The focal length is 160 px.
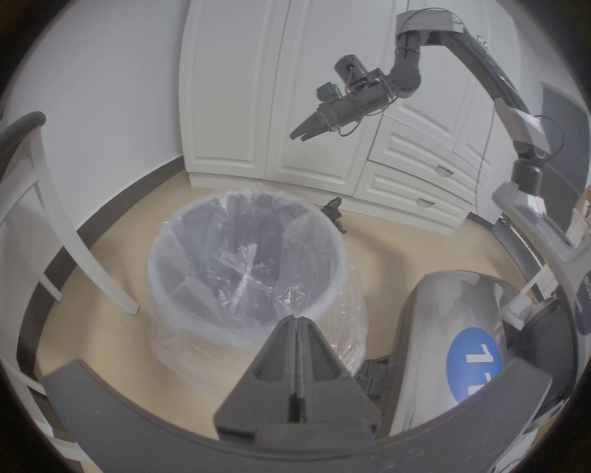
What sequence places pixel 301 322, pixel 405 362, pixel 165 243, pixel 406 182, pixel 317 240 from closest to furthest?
pixel 301 322
pixel 405 362
pixel 165 243
pixel 317 240
pixel 406 182

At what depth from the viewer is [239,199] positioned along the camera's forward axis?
251 mm

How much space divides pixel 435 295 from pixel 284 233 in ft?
0.822

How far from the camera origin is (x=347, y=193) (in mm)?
688

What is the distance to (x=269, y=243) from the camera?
291 millimetres

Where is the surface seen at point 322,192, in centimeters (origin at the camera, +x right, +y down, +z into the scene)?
(12.5, -19.8, 70.3)

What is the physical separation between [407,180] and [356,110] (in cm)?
52.1

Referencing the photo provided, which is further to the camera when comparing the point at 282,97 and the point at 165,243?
the point at 282,97

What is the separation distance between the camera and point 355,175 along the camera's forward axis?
0.628 metres

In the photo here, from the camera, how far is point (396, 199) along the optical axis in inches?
26.38

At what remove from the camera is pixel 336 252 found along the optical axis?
185 mm

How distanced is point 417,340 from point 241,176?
0.757m

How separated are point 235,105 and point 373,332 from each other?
85.4 centimetres

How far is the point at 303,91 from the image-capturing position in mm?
432

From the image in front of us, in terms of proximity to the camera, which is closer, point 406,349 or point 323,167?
point 406,349

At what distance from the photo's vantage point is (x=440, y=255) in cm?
63.3

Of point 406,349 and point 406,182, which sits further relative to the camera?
point 406,182

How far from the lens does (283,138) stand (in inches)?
21.63

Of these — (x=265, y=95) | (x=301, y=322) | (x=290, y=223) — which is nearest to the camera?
(x=301, y=322)

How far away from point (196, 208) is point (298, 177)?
52.0cm

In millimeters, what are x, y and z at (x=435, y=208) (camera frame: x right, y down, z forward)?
(753, -152, 674)

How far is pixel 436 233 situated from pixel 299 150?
947 millimetres

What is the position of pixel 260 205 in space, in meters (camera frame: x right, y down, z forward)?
(-0.059, -0.052, 0.265)
